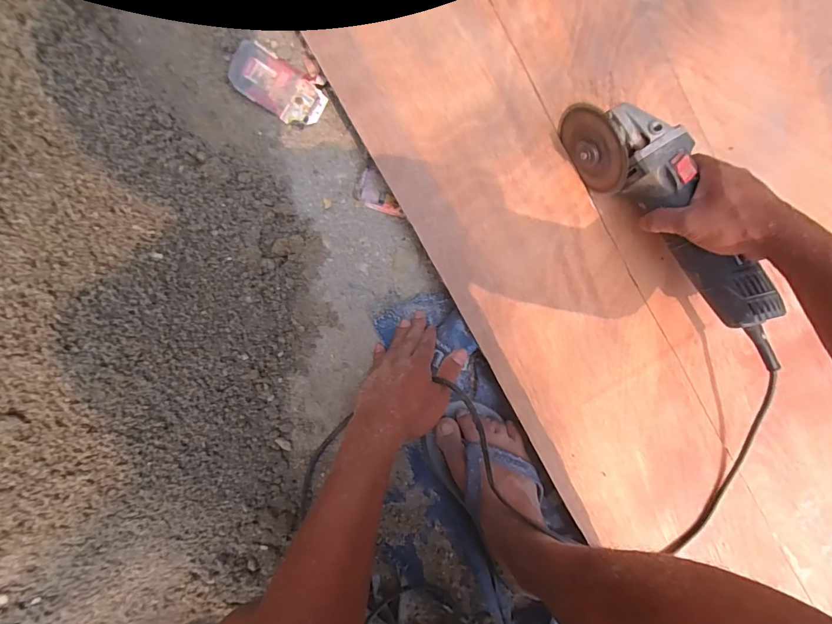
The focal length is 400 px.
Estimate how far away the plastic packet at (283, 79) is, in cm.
46.0
